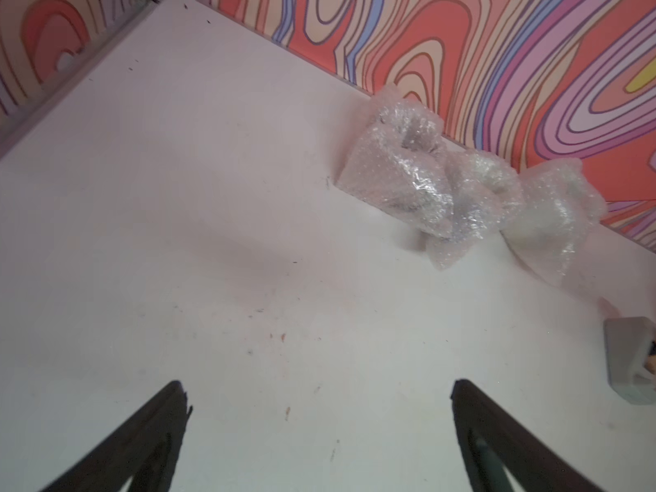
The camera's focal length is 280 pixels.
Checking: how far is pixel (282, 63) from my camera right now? 433mm.
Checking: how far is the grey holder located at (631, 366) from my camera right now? 423mm.
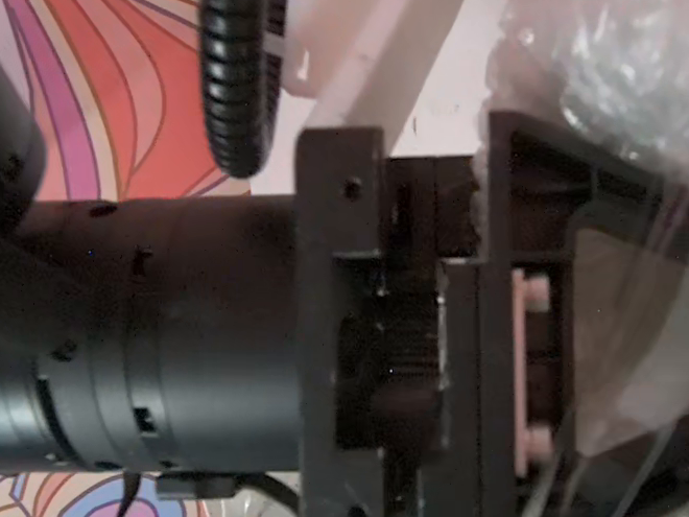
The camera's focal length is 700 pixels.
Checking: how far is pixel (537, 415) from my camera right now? 111mm.
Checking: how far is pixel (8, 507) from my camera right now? 664mm.
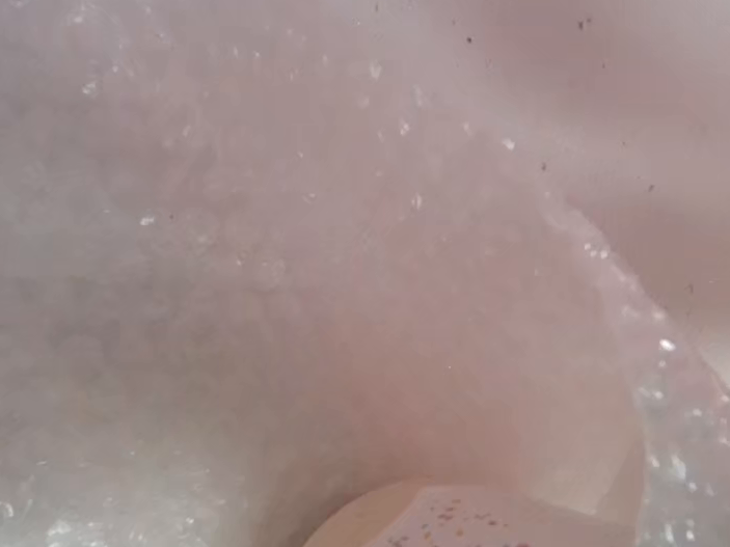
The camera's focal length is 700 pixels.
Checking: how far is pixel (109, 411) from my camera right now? 159mm.
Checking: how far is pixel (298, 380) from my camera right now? 181mm.
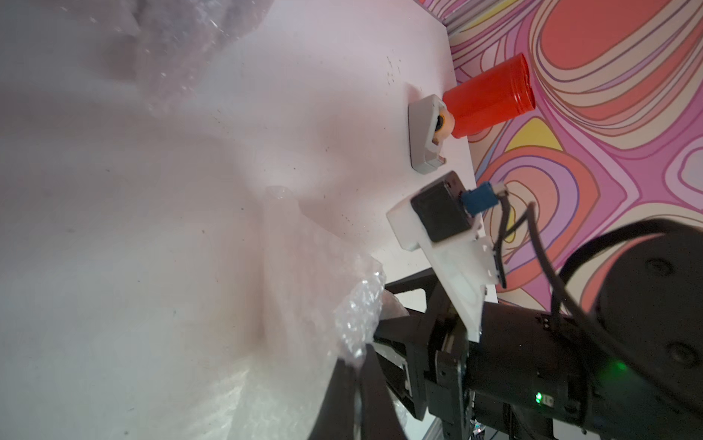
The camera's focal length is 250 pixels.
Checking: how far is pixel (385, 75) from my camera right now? 411mm.
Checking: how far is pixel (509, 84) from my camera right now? 464mm.
